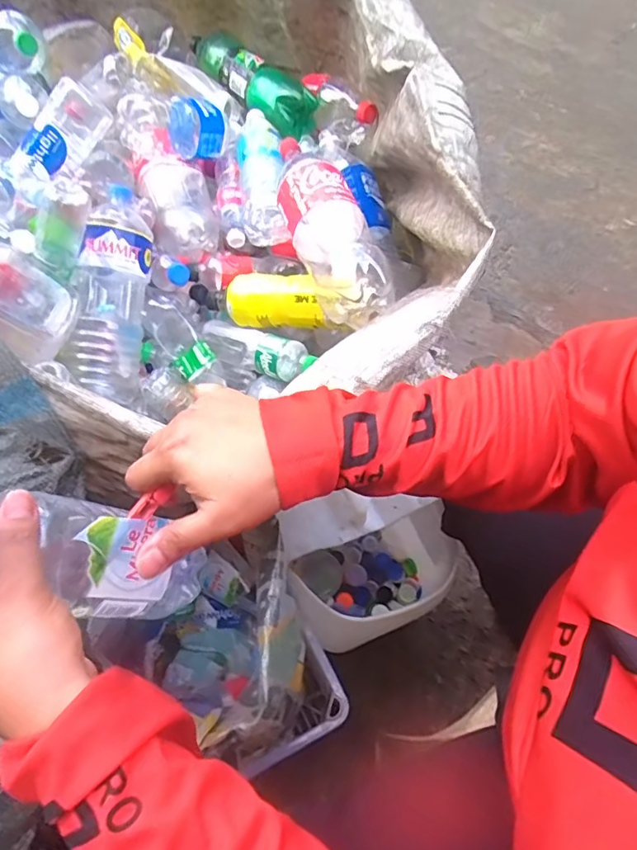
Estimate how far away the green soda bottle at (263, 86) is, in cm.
88.9
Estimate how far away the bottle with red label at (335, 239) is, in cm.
69.6
